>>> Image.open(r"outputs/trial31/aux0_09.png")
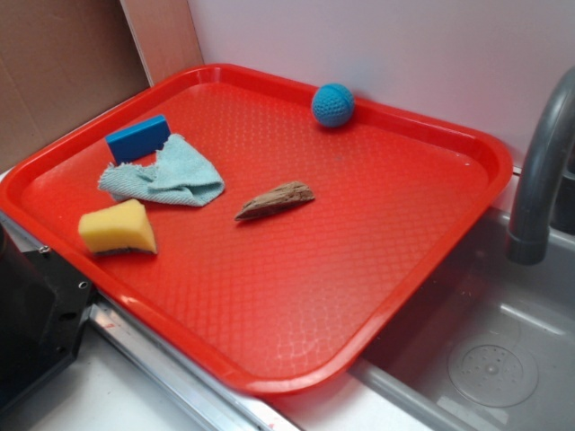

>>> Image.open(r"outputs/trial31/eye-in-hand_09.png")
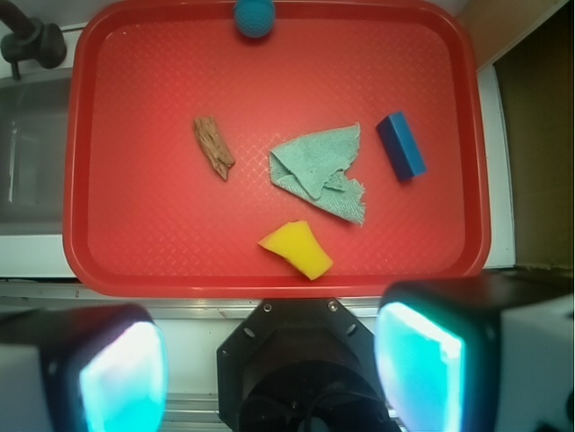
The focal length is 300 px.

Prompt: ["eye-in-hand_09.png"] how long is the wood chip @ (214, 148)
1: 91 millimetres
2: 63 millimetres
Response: 2

